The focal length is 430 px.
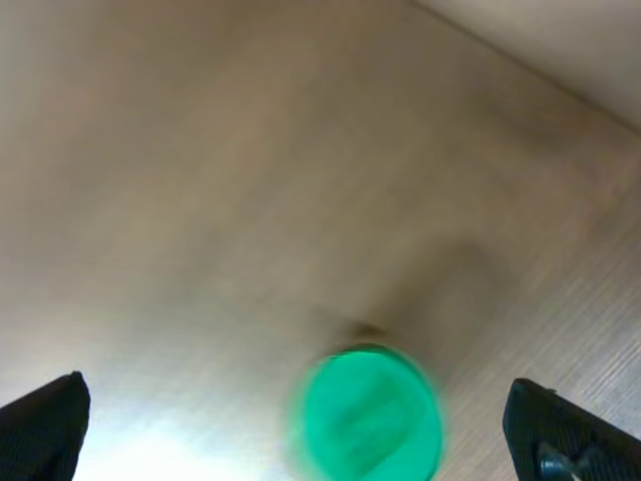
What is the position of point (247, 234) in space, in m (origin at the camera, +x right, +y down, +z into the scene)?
(-0.049, -0.004, 0.290)

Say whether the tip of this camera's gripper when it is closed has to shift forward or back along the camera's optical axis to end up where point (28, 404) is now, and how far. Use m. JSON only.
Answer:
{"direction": "back", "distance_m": 0.022}

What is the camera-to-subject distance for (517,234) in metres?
0.263

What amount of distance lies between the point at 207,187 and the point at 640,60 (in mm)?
267

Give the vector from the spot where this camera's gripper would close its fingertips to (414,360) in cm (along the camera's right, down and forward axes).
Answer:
(6.2, 3.7, 16.9)

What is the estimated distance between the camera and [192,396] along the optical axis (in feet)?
0.928

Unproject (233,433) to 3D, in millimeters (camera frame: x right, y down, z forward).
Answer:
(-57, 124, 276)

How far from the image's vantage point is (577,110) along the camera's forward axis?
0.265 metres

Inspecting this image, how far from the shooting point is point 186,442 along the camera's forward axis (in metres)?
0.280

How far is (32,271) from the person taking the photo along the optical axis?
31.3 cm

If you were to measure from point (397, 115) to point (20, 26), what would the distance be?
0.301 meters

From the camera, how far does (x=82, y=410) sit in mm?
91

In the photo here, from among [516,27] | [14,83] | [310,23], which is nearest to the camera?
[516,27]

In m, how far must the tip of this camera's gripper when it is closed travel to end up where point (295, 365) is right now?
0.187

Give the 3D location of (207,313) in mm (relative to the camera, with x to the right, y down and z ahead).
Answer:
(-76, 49, 288)

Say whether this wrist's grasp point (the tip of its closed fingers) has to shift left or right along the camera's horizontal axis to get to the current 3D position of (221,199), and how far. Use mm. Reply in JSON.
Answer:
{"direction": "left", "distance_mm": 63}

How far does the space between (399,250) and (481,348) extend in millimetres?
74

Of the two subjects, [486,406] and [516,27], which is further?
[516,27]

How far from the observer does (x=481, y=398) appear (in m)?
0.256

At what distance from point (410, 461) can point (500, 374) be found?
0.335 ft

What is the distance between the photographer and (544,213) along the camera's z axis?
10.32 inches

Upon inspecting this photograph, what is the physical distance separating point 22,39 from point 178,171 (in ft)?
0.581

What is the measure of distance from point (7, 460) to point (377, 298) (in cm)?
22.2

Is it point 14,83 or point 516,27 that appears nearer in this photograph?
point 516,27

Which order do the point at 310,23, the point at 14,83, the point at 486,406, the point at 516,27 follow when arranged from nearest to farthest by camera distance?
the point at 486,406 < the point at 516,27 < the point at 310,23 < the point at 14,83

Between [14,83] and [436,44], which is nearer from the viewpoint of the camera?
[436,44]

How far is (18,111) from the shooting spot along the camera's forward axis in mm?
330
